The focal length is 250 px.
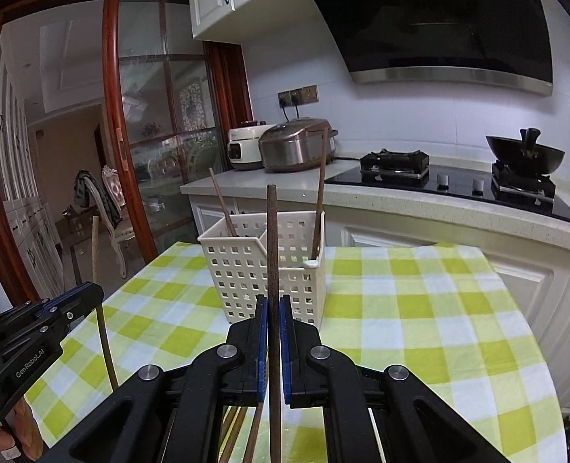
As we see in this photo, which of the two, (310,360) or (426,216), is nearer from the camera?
(310,360)

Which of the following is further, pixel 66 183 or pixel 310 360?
pixel 66 183

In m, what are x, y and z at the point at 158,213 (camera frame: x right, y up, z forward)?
(-0.686, 0.106, 1.236)

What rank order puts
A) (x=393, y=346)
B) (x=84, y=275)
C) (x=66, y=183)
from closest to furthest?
(x=393, y=346)
(x=84, y=275)
(x=66, y=183)

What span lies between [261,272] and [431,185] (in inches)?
21.27

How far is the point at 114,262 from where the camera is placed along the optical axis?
2.419m

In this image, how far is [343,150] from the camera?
1191 millimetres

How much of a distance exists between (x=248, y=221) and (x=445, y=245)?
0.436 meters

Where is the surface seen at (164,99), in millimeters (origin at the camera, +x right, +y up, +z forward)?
(-659, 747, 1132)

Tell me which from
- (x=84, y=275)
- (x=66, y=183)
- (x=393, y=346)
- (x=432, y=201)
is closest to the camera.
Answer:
(x=393, y=346)

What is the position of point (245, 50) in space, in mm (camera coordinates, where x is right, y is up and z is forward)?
(-235, 1160, 1276)

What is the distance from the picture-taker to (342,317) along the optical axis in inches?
13.53

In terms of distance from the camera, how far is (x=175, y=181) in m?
1.302

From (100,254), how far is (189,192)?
8.795ft

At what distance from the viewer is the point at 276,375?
115 mm

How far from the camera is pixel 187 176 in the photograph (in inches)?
53.66

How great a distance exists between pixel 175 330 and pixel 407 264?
43.6cm

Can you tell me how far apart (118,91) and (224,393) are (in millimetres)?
1353

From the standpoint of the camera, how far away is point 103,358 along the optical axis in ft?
0.929

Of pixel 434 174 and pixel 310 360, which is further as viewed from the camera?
pixel 434 174

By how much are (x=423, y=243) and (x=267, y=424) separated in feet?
1.710

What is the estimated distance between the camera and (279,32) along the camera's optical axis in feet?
3.551

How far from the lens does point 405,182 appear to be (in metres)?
0.638
